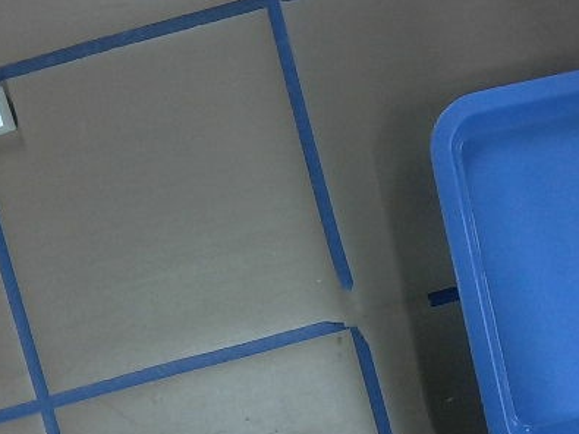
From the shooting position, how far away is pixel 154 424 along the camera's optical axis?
498mm

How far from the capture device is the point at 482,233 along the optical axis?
46.9 centimetres

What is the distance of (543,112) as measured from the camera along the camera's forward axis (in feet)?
1.534

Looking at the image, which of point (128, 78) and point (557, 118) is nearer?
point (557, 118)

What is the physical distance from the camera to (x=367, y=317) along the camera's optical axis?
483mm

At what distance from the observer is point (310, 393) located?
487 mm

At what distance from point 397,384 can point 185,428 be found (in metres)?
0.159

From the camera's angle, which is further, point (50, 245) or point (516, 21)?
point (50, 245)

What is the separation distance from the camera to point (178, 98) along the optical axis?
0.496 m

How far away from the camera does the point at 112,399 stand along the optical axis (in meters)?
0.501

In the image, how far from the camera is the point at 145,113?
1.634 ft

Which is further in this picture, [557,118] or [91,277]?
[91,277]

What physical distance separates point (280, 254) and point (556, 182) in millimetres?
200

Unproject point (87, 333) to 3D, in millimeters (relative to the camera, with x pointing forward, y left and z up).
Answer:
(503, 148, -86)

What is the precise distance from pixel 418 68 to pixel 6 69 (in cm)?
29.5

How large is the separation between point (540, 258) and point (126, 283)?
0.297 m

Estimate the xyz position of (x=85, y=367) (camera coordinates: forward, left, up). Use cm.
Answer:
(50.3, 15.0, -11.1)

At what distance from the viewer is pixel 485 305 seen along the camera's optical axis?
1.462 ft

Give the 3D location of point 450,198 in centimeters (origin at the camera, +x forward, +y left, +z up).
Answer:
(43.8, -10.5, 1.2)

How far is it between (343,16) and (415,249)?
171 mm

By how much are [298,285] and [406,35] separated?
0.627ft
